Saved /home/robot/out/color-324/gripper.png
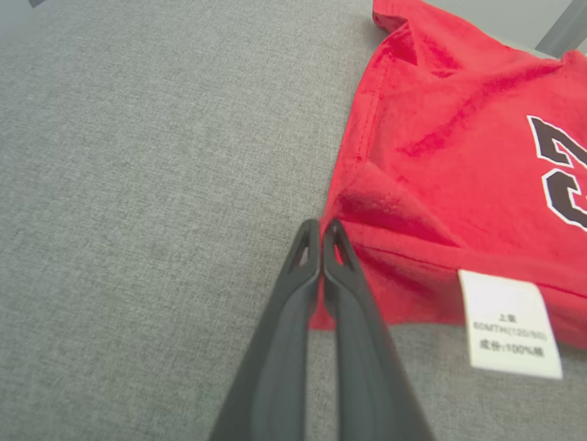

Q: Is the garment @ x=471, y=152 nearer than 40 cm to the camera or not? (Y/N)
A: Y
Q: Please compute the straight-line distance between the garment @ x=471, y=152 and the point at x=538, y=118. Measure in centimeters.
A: Around 8 cm, point to point.
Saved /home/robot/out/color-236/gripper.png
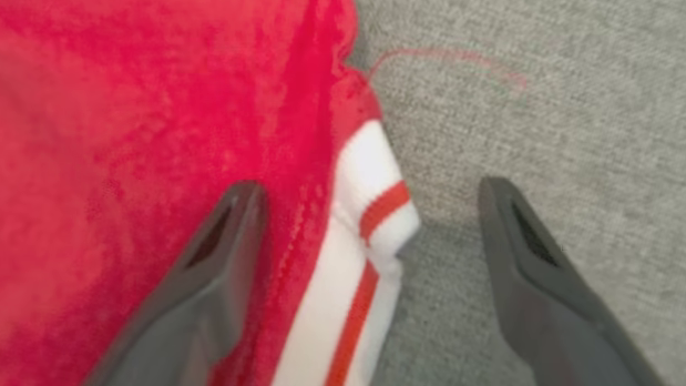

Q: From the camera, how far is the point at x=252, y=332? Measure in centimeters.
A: Roughly 10 cm from the viewpoint.
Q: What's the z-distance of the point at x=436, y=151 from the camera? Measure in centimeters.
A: 11 cm from the camera.
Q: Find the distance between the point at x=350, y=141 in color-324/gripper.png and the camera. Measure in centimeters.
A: 18 cm from the camera.
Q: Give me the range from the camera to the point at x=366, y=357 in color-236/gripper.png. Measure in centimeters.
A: Somewhere near 10 cm.
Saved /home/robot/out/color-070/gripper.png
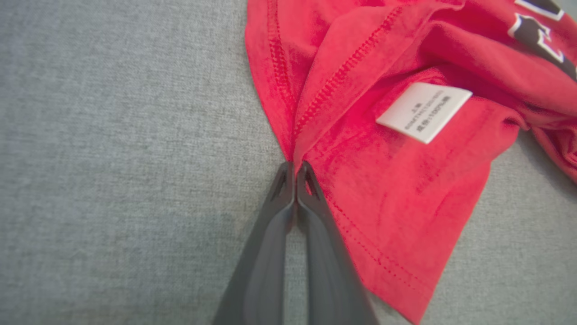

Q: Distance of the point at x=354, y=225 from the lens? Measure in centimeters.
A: It's about 10 cm away.
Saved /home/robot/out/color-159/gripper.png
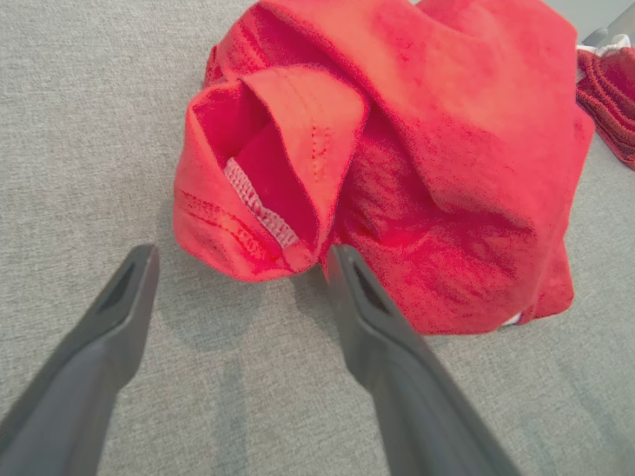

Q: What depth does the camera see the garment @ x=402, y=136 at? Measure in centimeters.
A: Estimated at 14 cm.
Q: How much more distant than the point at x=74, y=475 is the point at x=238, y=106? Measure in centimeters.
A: The point at x=238, y=106 is farther by 8 cm.
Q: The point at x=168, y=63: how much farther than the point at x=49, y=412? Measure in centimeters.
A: Around 18 cm, I think.
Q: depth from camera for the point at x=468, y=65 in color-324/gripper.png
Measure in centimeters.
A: About 22 cm from the camera.
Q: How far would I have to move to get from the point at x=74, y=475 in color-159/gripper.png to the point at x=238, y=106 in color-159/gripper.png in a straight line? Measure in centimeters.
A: Estimated: 12 cm.
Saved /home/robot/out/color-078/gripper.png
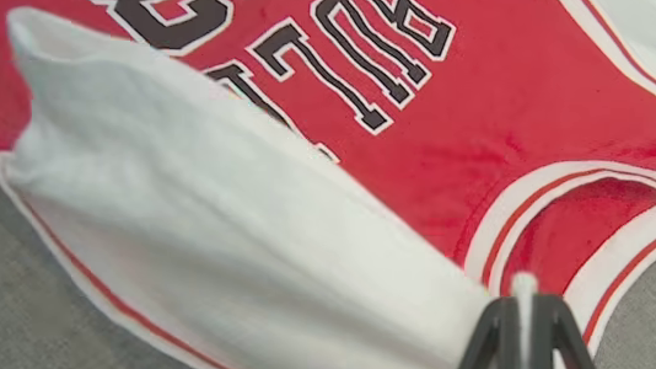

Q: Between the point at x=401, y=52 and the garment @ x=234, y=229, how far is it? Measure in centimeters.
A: Around 19 cm, point to point.
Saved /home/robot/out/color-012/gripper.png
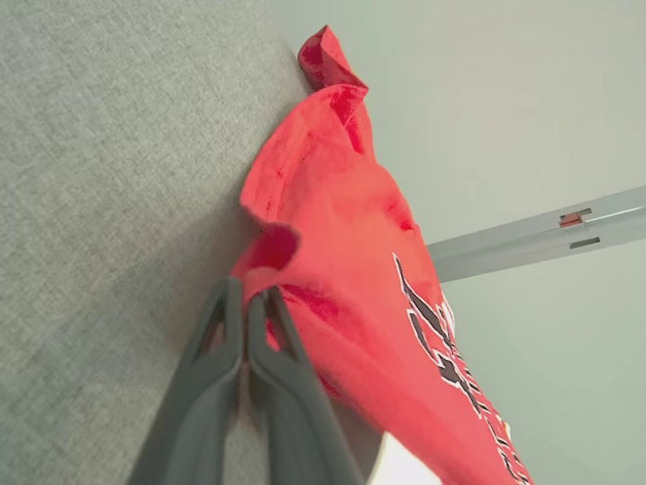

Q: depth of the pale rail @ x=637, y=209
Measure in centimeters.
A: Around 68 cm.
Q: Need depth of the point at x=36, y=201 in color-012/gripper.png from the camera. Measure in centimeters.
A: The camera is 11 cm from the point at x=36, y=201 in color-012/gripper.png.
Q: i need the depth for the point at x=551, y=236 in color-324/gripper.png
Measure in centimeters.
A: Somewhere near 17 cm.
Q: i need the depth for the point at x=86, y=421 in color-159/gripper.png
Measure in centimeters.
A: Approximately 6 cm.
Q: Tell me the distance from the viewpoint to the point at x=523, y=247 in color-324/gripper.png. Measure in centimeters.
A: I'd say 16 cm.
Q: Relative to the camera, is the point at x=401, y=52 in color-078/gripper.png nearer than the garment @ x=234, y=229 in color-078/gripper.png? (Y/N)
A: N
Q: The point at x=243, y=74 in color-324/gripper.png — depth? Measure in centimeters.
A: 20 cm.
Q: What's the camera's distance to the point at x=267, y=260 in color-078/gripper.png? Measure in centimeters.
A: 13 cm, roughly.
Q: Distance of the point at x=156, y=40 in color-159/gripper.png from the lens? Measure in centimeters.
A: The depth is 24 cm.
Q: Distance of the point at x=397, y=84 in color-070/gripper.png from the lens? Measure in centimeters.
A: I'd estimate 12 cm.
